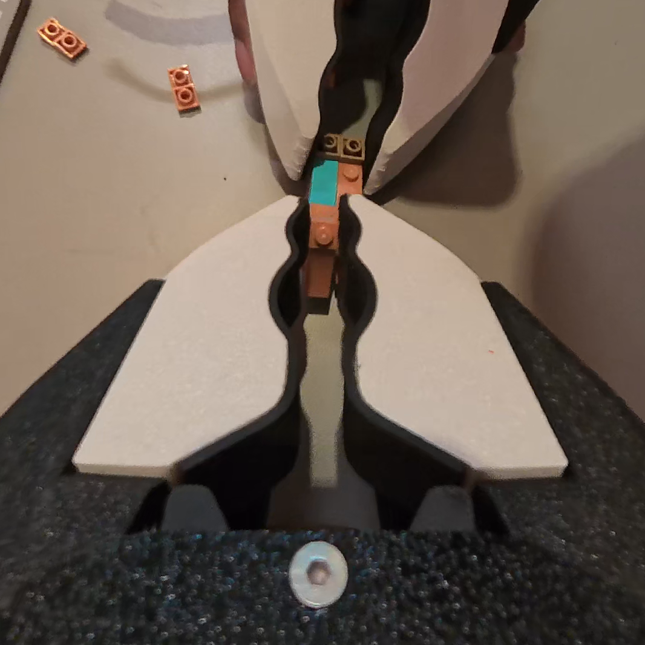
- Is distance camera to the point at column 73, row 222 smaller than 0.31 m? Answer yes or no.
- Yes.
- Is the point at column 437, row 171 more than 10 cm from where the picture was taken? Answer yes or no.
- Yes.
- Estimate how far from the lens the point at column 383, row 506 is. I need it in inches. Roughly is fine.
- 6 in.
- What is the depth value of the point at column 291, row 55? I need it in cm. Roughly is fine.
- 12 cm.
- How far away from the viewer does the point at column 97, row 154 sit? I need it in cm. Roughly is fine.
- 16 cm.
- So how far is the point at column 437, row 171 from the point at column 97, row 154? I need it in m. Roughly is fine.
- 0.12 m.
